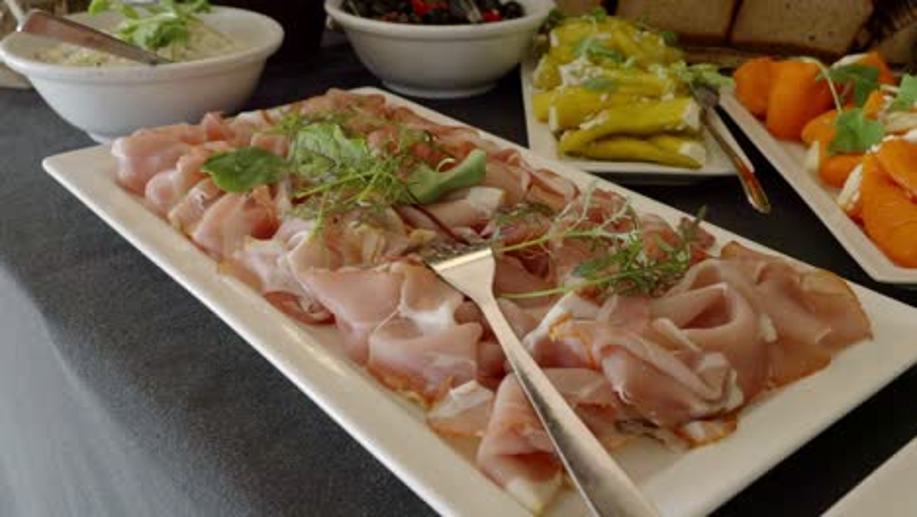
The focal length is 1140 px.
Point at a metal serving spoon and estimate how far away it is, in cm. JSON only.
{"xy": [85, 38], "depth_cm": 65.2}
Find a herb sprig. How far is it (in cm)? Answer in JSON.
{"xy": [616, 255], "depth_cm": 47.6}
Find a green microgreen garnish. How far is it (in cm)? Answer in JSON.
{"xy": [343, 171], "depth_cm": 54.0}
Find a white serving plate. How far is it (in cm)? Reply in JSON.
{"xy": [618, 167], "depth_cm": 64.1}
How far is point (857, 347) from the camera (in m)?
0.469
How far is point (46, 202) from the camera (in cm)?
63.3
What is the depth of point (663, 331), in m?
0.452
